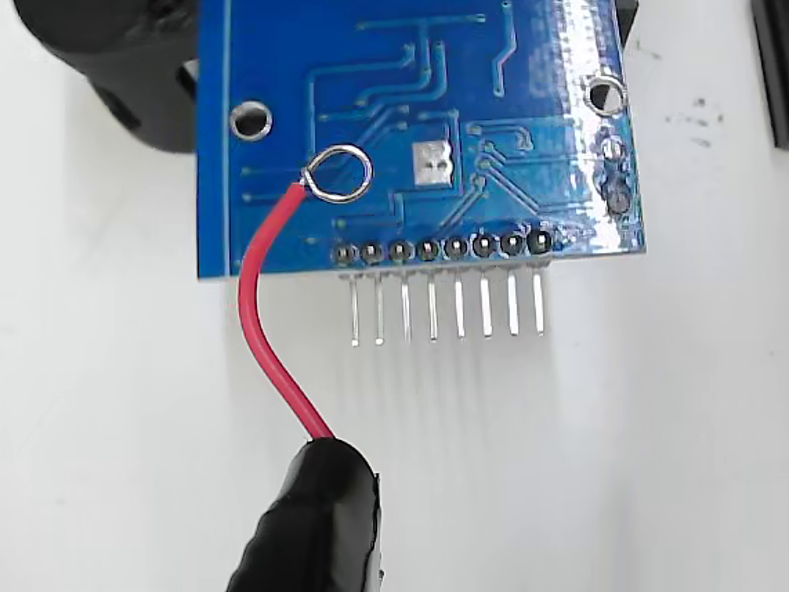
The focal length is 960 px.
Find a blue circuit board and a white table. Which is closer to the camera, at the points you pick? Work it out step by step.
Blue circuit board: pixel (391, 13), depth ~ 19.1 cm
White table: pixel (669, 452), depth ~ 24.8 cm
Comparison: 19.1 < 24.8
Answer: blue circuit board
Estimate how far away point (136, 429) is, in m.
0.255
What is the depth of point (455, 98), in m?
0.187
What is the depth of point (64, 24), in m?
0.201
